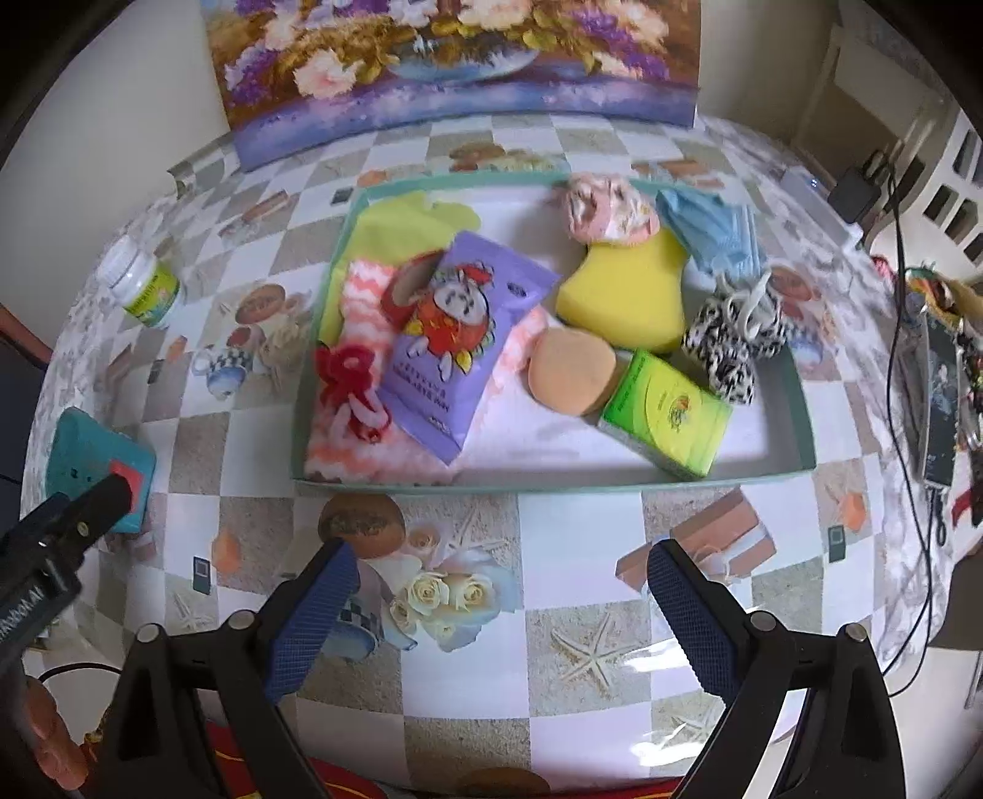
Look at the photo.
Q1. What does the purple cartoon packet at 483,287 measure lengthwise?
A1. 0.10m.

